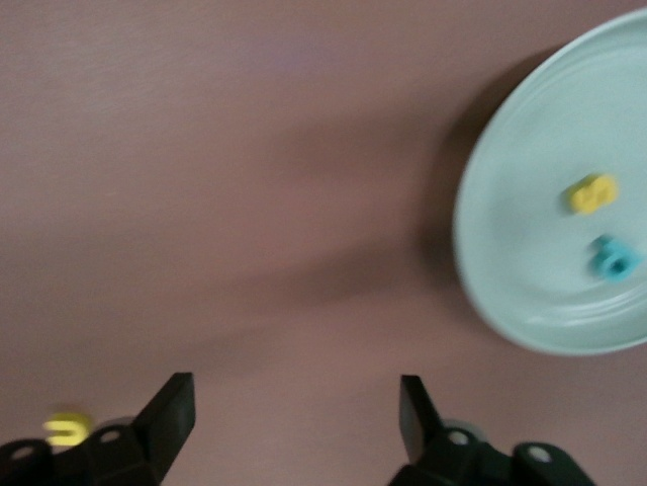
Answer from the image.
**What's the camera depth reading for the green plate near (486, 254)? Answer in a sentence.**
Its depth is about 24.0 cm.

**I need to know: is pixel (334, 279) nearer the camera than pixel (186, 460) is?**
Yep

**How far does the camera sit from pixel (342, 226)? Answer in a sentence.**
Pixel (342, 226) sits about 23.9 cm away.

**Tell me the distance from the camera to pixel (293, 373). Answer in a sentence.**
It's 27.6 cm away.

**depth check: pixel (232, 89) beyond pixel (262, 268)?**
Nope

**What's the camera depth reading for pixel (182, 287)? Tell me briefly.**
Looks like 24.8 cm.

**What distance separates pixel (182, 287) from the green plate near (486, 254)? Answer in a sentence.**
They're about 19.1 cm apart.

